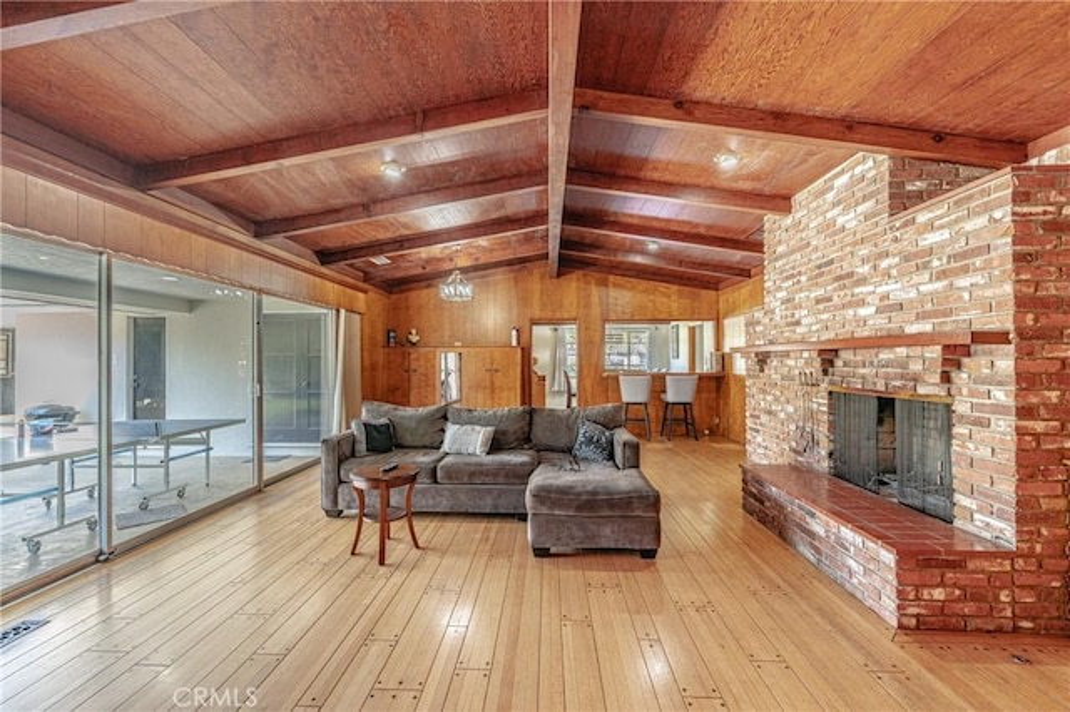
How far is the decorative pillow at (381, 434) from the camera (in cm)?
435.9
